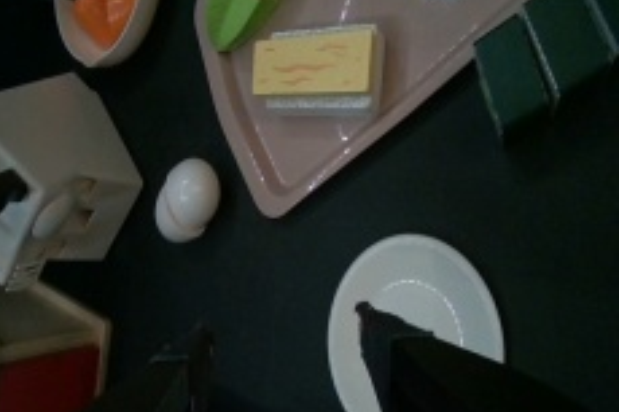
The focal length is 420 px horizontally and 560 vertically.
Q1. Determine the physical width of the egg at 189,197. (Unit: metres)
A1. I'd put it at 0.038 metres.

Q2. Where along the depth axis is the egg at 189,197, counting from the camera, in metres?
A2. 0.301 metres, roughly.

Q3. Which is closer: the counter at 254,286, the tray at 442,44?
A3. Closer: the tray

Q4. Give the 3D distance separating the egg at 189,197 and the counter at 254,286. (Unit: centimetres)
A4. They're about 6.9 centimetres apart.

